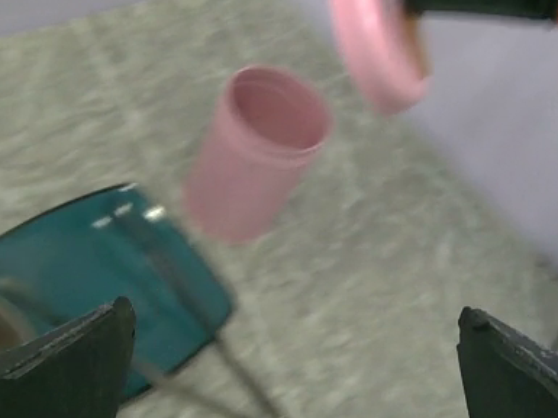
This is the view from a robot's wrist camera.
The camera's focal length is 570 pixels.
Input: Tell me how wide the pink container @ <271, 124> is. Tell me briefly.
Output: 95 millimetres
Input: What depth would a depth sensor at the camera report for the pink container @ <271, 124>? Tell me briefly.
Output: Somewhere near 565 millimetres.
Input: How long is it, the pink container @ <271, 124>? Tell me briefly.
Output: Probably 184 millimetres.
